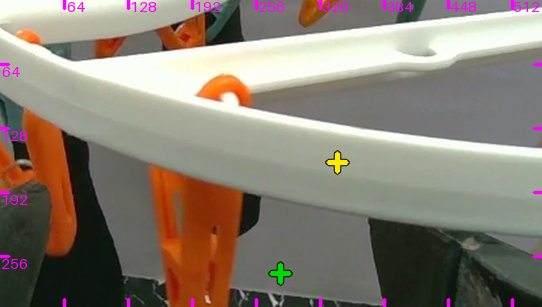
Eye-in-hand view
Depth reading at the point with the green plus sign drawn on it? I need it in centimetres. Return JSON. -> {"value_cm": 65.0}
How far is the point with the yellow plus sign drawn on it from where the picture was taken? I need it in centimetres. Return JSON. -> {"value_cm": 10.7}
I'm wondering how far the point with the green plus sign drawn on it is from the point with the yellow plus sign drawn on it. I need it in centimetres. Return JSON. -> {"value_cm": 55.9}
